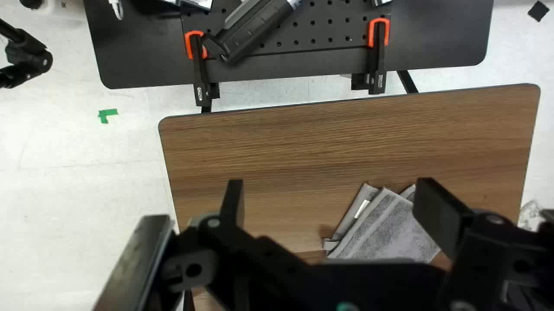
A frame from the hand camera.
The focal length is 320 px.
Is the black bench at x=143, y=65 nearer to the camera than the towel at x=383, y=229, or the other way round? Tell me briefly.
The black bench is closer.
Is the white label at x=361, y=209 nearer to the camera than the surface at x=6, y=280, or the other way round? Tell me briefly.
The white label at x=361, y=209 is closer.
Is the surface at x=231, y=216 nearer to the camera than the surface at x=94, y=78, or the other way round? Tell me briefly.
The surface at x=231, y=216 is closer.
Is the surface at x=420, y=188 nearer to the camera than the surface at x=371, y=188, or the other way round? Tell me briefly.
The surface at x=420, y=188 is closer.
Is the surface at x=440, y=236 nearer to the camera than the surface at x=487, y=199, or the other way round? Tell me briefly.
The surface at x=440, y=236 is closer.
